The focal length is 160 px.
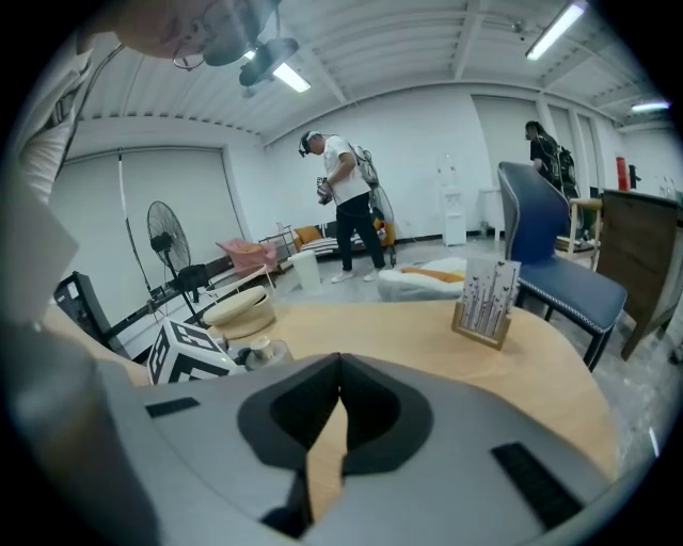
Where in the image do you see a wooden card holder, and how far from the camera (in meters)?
(486, 304), 0.228 meters

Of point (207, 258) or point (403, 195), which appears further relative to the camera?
point (403, 195)

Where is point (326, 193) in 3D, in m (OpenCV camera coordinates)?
(-0.166, -0.741, 1.376)

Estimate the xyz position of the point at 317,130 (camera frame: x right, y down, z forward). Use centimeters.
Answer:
(-52.3, -282.0, 250.4)

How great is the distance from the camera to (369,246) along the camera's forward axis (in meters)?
1.624

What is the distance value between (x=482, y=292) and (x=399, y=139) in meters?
3.163

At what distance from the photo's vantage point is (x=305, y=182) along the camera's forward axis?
3.013 metres

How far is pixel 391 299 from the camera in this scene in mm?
763

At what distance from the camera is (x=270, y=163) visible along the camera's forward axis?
119.03 inches

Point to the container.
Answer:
(257, 349)

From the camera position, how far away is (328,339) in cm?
37.4

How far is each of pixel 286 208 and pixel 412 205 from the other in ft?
8.644

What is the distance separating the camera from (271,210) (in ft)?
10.207

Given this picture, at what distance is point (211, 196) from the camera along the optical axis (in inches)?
83.05

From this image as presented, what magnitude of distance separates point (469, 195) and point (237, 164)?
416.8cm

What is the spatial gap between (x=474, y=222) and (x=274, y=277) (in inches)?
145.36

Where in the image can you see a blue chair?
(537,229)

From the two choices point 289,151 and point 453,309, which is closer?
point 453,309

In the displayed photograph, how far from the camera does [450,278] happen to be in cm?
73.3

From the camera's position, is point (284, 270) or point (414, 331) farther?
point (284, 270)
